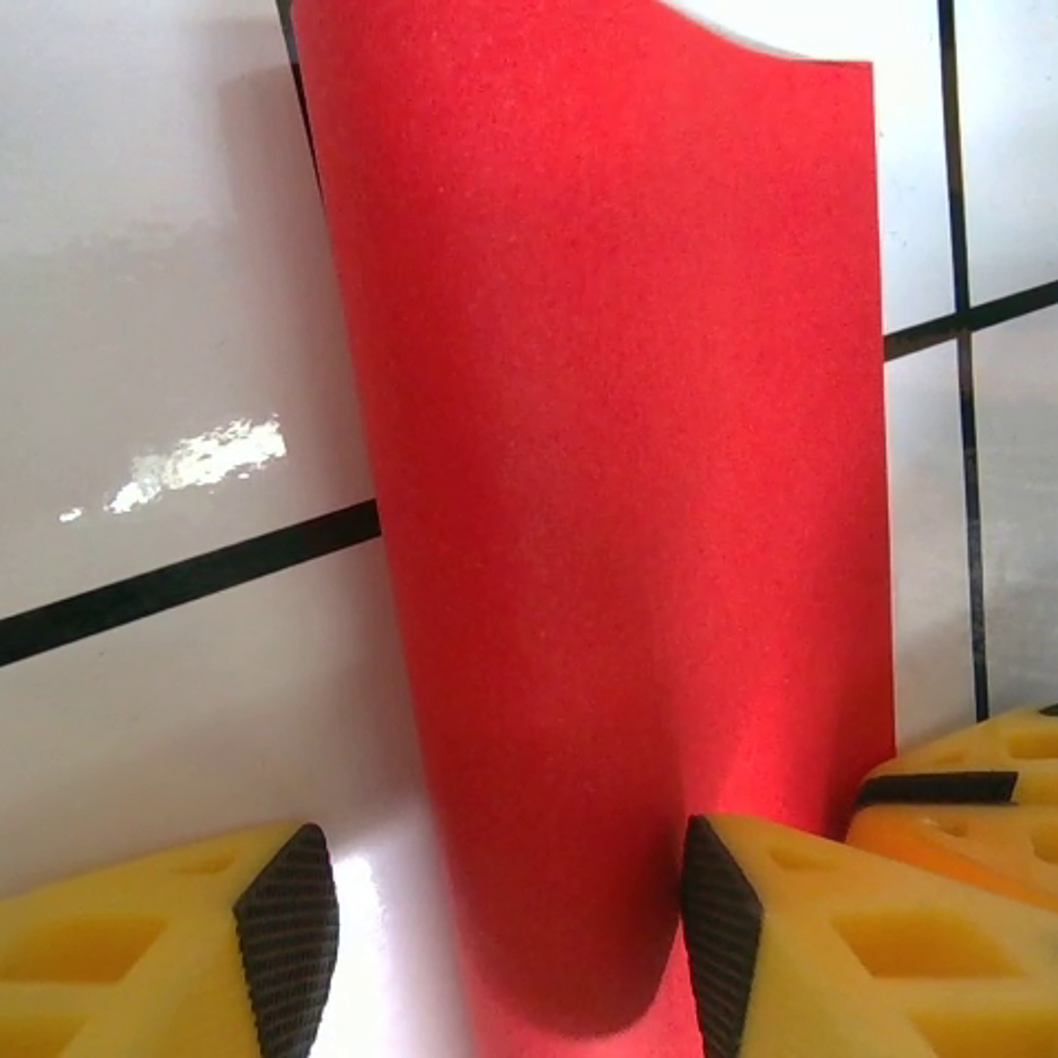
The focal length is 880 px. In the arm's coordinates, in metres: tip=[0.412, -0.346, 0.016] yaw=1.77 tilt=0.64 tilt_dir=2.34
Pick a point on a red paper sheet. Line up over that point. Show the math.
Red paper sheet: at (607, 214)
Going straight down, the gripper lands at: (500, 851)
Offset right in the picture ~ 0.008 m
Offset up in the picture ~ 0.066 m
Picture right, in the arm's axes = (cos(yaw), sin(yaw)) = (cos(1.77), sin(1.77)) = (-0.198, 0.980)
Picture up, in the arm's axes = (-sin(yaw), cos(yaw)) = (-0.980, -0.198)
Move = offset right * picture right + offset up * picture up = 0.008 * (-0.198, 0.980) + 0.066 * (-0.980, -0.198) = (-0.066, -0.005) m
Target = tip + move = (0.412, -0.346) + (-0.066, -0.005) = (0.346, -0.351) m
Distance to move = sqrt((-0.066)**2 + (-0.005)**2) = 0.066 m
Lined up before the move (within 0.02 m)? 0.066 >= 0.02, so no
